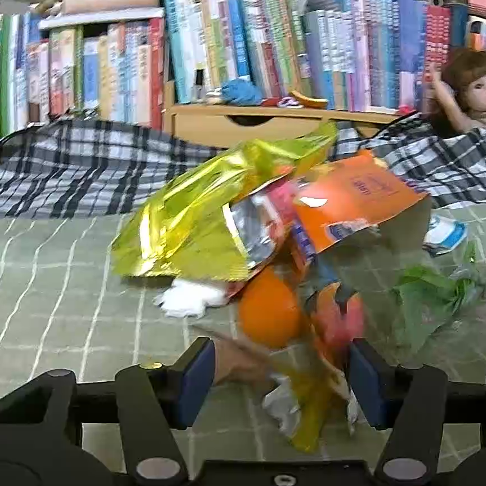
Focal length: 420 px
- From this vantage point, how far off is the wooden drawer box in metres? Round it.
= 0.64
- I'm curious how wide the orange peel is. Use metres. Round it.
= 0.04
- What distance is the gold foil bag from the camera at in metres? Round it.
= 0.24
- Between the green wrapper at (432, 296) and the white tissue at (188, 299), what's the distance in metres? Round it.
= 0.15
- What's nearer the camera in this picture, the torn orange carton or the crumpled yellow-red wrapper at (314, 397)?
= crumpled yellow-red wrapper
